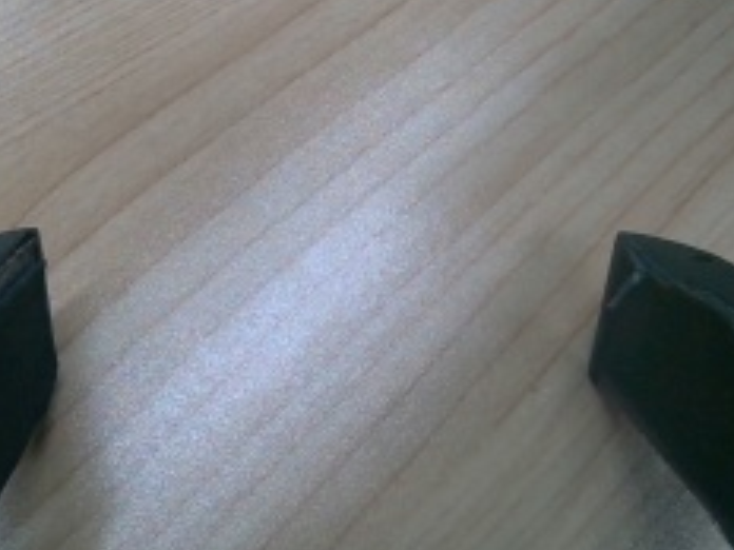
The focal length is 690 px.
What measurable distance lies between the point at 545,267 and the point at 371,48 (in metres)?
0.05

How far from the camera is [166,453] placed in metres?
0.10

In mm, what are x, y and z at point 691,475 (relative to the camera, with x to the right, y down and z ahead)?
(33, 21, 76)

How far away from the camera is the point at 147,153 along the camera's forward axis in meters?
0.12

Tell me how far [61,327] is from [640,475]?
89 millimetres

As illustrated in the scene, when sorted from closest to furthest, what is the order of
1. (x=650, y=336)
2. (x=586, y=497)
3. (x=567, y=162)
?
(x=650, y=336) < (x=586, y=497) < (x=567, y=162)

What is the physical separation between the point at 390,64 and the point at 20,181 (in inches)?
2.77

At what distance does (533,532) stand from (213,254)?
0.06 m

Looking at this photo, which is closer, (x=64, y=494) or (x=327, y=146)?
(x=64, y=494)

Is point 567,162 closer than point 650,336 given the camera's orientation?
No

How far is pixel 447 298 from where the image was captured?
0.11 metres

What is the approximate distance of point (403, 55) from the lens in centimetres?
13.3

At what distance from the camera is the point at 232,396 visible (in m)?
0.10

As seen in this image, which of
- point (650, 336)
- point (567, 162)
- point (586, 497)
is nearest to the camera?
point (650, 336)

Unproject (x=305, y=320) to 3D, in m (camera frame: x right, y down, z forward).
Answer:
(-0.010, 0.007, 0.108)

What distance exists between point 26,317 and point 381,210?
0.196 ft

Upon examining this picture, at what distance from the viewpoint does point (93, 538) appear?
9.0 centimetres

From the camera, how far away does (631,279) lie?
0.08 metres

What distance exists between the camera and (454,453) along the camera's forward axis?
10.2cm

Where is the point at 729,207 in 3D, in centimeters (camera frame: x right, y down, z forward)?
(6.2, -1.2, 12.7)

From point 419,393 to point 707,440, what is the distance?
0.137 feet

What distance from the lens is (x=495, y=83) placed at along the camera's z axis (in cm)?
13.3

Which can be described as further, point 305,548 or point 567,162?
point 567,162
